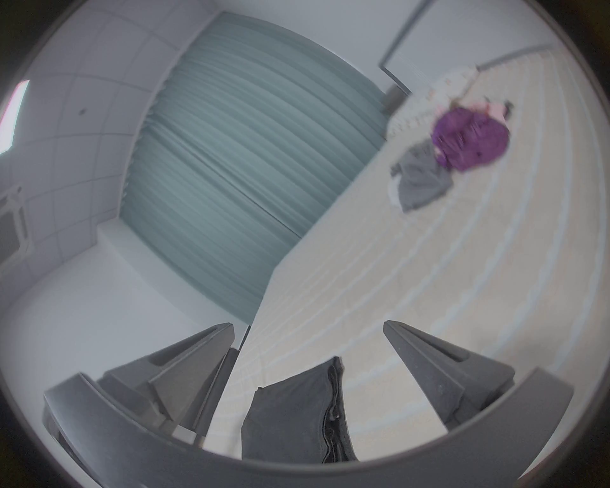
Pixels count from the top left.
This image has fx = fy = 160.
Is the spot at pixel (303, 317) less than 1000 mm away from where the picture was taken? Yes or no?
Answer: yes
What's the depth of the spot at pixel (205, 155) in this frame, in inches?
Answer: 57
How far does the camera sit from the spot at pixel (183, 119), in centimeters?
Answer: 126
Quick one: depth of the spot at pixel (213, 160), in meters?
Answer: 1.46
